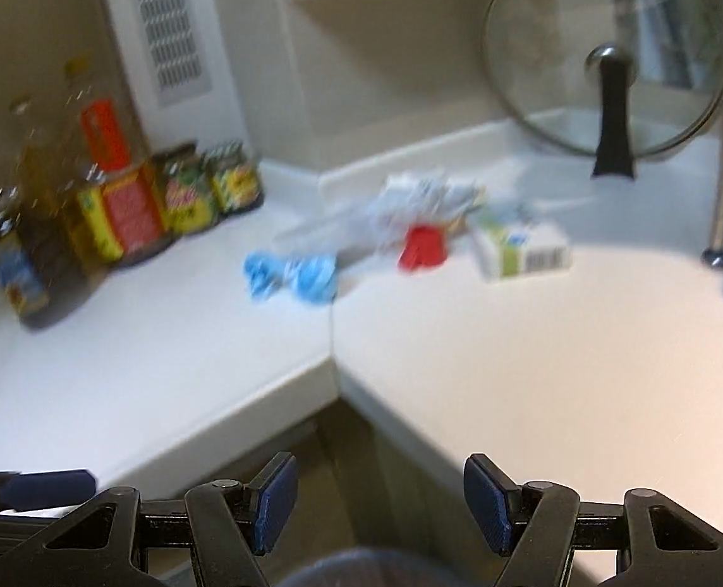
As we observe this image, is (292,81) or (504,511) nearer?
(504,511)

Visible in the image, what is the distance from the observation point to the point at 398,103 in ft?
1.78

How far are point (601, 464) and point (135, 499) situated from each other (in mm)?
216

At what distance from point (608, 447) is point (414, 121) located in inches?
18.15

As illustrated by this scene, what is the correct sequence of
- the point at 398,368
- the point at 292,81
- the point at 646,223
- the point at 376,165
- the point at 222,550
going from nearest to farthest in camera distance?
the point at 222,550, the point at 398,368, the point at 646,223, the point at 292,81, the point at 376,165

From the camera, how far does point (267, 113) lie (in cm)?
57.8

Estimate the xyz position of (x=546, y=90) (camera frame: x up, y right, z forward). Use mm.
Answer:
(332, 288, 668)

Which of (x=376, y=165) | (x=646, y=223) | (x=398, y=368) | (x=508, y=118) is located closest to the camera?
(x=398, y=368)

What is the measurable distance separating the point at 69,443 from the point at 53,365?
0.494 ft

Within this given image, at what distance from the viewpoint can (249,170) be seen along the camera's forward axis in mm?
643

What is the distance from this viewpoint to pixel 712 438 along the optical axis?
199 millimetres

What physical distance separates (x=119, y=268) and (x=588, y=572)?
0.62m

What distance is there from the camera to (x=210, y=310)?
42.9 cm

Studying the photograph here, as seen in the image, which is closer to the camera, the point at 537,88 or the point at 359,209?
the point at 359,209

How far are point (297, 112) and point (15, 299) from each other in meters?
0.40

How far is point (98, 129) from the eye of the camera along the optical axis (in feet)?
1.65

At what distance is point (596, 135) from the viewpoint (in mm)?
659

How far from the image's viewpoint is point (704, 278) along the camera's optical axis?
1.071 ft

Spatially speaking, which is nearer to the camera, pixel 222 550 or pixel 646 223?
pixel 222 550

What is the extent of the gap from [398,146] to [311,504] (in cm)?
41.7

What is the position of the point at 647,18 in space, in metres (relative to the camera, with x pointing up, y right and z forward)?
(0.436, 0.421, 0.531)

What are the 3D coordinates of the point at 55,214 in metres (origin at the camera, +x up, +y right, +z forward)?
(0.109, -0.379, 0.497)

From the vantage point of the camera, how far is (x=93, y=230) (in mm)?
556
